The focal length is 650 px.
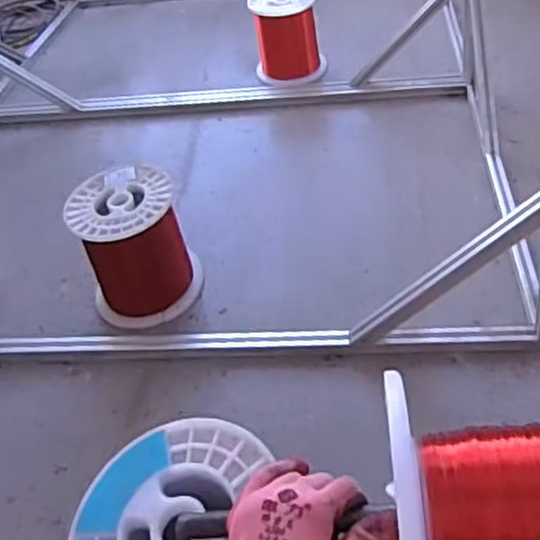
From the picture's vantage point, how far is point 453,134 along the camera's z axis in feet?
4.93

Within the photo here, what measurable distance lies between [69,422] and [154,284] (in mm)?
262

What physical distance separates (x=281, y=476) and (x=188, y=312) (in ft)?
2.51

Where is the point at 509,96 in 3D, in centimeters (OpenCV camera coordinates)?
(61.3, -44.4, 156.5)

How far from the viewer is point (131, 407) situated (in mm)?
1182

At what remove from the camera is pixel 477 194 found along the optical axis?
1.36m

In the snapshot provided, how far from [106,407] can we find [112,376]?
6.4 centimetres

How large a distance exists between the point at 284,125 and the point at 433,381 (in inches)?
31.79

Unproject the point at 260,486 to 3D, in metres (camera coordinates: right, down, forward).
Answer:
(-0.005, 0.153, 0.545)

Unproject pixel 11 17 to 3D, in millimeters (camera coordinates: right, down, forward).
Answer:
(-964, -949, 2322)

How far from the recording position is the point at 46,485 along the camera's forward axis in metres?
1.11

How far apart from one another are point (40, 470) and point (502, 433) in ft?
2.68

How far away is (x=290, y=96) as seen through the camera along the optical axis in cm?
173.4

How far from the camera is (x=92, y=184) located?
1244 millimetres

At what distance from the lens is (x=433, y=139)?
1519mm

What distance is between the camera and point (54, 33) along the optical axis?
7.327 ft

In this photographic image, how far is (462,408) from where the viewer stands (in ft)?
3.58

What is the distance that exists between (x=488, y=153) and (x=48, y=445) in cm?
102.3
